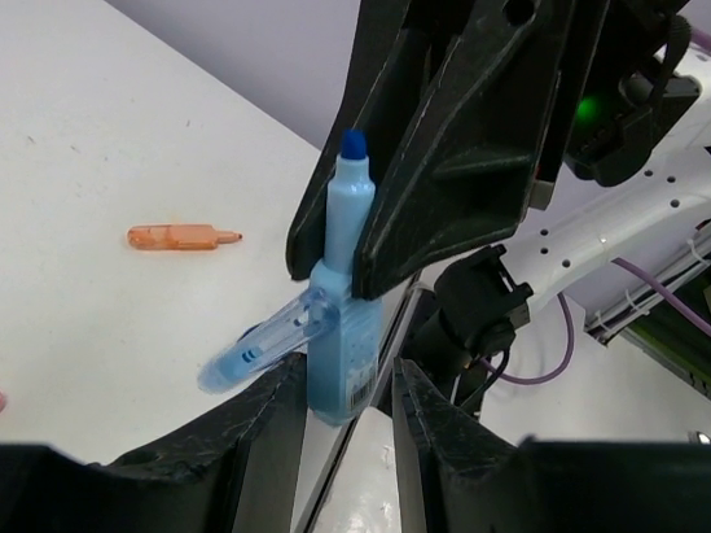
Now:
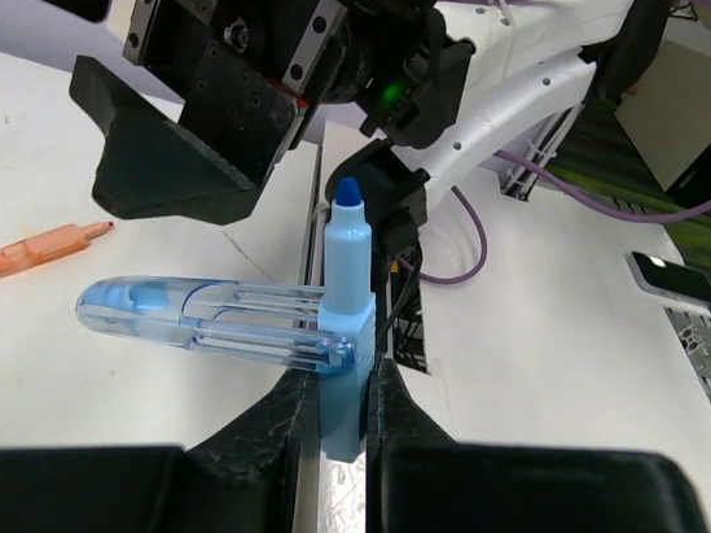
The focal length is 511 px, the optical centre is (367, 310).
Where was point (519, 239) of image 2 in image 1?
[589, 379]
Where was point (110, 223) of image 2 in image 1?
[240, 236]
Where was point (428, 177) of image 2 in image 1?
[531, 292]
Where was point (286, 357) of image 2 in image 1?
moved
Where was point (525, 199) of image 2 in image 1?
[605, 343]
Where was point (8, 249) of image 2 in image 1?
[154, 228]
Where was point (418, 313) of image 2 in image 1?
[476, 413]
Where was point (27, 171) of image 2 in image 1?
[189, 170]
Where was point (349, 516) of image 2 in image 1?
on the gripper
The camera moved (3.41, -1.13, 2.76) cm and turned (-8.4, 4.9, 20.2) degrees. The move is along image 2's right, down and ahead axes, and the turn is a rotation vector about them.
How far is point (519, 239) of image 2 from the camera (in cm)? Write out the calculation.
In image 1: (589, 379)
Lens distortion: small
Without the rotation = (589, 379) rotated by (8.4, -4.9, -20.2) degrees = (537, 233)
Parallax in x = 537 - 519 = 18 px
Pixels from centre = 537 - 367 = 170 px
Depth = (focal length * move right - pixels from centre * move ahead) / parallax = (511 * 3.41 - 170 * 2.76) / 18 = (1742.51 - 469.2) / 18 = 1273.31 / 18 = 70.7 cm
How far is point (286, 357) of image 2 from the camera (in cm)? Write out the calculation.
In image 1: it moved, so can't triangulate
Estimated depth: about 12.5 cm
